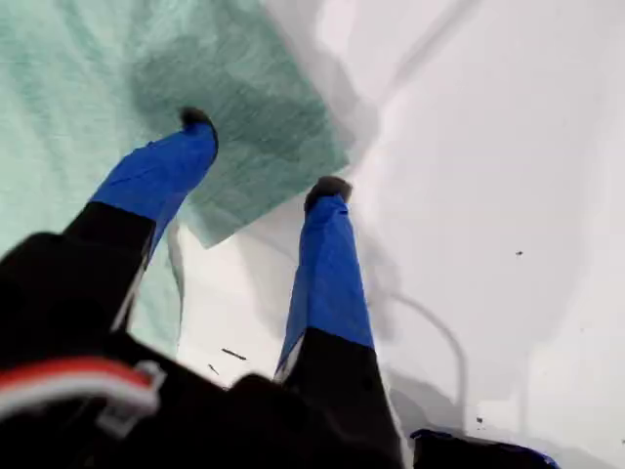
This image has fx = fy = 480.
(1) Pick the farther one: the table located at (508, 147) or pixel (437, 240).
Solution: Pixel (437, 240).
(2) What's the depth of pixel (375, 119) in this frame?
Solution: Roughly 174 mm.
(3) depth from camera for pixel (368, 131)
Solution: Roughly 177 mm.
